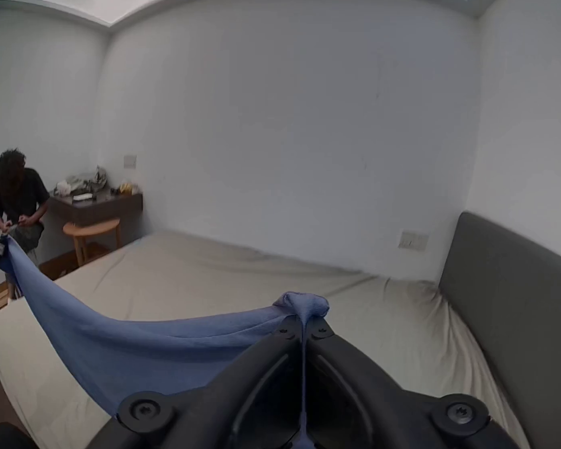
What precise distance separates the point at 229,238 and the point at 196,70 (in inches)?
47.87

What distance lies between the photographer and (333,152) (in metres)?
1.22

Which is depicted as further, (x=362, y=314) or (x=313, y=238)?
(x=313, y=238)

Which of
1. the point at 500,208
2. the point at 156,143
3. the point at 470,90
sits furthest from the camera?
the point at 156,143

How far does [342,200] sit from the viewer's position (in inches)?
50.20

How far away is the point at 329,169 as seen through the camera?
4.105 feet

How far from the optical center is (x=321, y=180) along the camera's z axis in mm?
1279

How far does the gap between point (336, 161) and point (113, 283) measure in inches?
52.63

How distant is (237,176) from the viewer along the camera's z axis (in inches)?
55.44

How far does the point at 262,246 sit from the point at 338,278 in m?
0.53

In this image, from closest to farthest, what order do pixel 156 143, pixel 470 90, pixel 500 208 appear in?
pixel 500 208
pixel 470 90
pixel 156 143

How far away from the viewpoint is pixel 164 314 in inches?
31.40

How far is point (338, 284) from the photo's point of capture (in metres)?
1.17

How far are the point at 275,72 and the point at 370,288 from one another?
4.528ft

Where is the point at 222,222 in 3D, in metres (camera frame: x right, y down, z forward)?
(-0.392, -0.013, 1.517)

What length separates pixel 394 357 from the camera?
26.47 inches

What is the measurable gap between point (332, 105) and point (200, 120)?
0.86 m

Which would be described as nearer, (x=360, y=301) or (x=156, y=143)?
(x=360, y=301)

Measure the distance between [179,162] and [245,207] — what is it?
23.69 inches

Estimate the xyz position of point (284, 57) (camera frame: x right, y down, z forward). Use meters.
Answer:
(0.000, -1.009, 1.147)

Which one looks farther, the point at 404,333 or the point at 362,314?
the point at 362,314

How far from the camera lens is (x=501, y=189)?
729 mm

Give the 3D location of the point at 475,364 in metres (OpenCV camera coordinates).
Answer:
(0.737, 0.557, 0.546)
